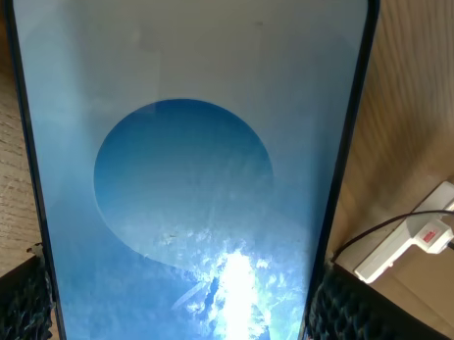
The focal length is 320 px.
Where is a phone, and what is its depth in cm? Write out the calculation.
Pixel: (189, 84)
Endpoints: (29, 163), (344, 163)
Span in pixels = 344 - 29 = 315 px
Real span: about 7.6 cm
Distance from the camera = focal length * real span / span in pixels = 320 * 7.6 / 315 = 7.7 cm
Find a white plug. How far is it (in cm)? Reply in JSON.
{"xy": [423, 231], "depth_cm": 47.7}
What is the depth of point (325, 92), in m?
0.070
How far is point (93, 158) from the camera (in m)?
0.077
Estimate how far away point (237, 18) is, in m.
0.066
